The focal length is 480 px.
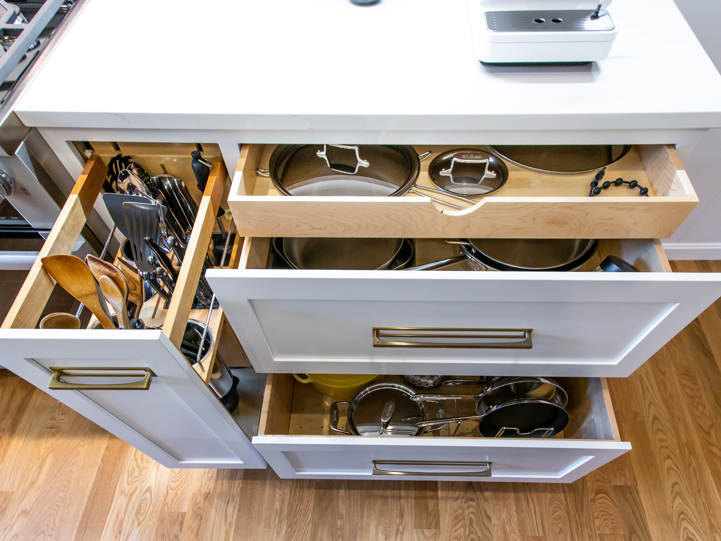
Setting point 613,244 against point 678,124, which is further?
point 613,244

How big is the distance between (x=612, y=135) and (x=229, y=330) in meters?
0.87

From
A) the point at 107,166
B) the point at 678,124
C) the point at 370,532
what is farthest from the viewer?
the point at 370,532

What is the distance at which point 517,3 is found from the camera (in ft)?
2.45

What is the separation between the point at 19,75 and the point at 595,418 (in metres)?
1.23

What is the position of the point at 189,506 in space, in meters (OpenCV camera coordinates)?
(-0.43, 0.60, 1.20)

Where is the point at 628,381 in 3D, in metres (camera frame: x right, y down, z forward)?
(0.77, 0.32, 1.40)

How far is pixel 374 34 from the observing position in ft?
2.73

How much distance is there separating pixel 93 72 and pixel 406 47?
0.52 metres

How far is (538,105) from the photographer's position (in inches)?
28.1

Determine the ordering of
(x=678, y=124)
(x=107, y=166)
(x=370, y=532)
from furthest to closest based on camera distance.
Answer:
(x=370, y=532) → (x=107, y=166) → (x=678, y=124)

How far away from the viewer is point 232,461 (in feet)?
3.51

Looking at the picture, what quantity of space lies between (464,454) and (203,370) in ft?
1.70

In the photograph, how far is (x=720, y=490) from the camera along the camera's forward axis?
47.6 inches

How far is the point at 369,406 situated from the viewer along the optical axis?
115 cm

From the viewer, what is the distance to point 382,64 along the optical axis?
78 cm

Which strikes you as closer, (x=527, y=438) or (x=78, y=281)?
(x=78, y=281)

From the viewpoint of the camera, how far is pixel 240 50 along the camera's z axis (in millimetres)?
810

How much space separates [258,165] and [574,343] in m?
0.62

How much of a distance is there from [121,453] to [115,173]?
32.2 inches

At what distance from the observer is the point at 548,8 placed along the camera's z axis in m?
0.74

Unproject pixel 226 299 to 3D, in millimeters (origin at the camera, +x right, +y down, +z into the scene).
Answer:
(-198, 43, 697)

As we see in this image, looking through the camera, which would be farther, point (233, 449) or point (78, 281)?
point (233, 449)
